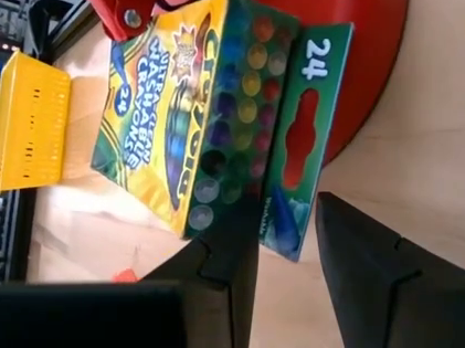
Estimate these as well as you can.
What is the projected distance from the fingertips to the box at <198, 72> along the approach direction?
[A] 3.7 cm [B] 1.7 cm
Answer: [B] 1.7 cm
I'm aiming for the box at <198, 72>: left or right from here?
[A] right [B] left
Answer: [B] left
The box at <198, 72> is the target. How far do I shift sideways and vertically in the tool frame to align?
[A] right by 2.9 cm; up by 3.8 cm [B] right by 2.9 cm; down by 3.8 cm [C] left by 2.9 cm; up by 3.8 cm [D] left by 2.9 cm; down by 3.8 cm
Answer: [C] left by 2.9 cm; up by 3.8 cm
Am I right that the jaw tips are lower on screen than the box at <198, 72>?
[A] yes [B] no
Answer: [A] yes
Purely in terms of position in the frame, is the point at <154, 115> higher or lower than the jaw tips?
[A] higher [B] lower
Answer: [A] higher
